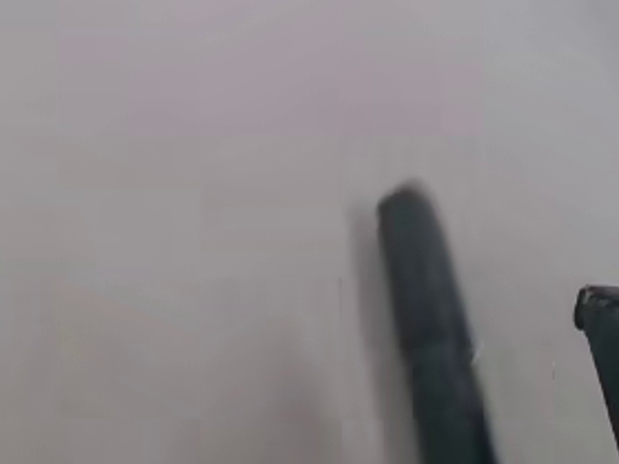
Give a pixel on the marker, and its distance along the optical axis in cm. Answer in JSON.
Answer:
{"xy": [444, 418], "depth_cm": 13.2}

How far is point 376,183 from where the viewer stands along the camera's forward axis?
16.6 centimetres

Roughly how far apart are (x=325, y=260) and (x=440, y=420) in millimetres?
34

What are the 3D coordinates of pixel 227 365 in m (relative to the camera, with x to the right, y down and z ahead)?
(-0.012, 0.020, 0.131)

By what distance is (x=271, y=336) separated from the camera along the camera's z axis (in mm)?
138

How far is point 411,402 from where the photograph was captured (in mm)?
138

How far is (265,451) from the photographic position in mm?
124

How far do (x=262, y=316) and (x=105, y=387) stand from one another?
3.0cm

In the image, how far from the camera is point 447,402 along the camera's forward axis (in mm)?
134

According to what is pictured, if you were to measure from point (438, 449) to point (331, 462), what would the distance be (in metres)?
0.016

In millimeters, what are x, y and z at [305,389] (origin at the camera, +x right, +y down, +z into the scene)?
(-1, 24, 134)

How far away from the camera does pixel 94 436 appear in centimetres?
11.3

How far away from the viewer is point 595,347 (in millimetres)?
103

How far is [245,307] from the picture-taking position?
0.139m
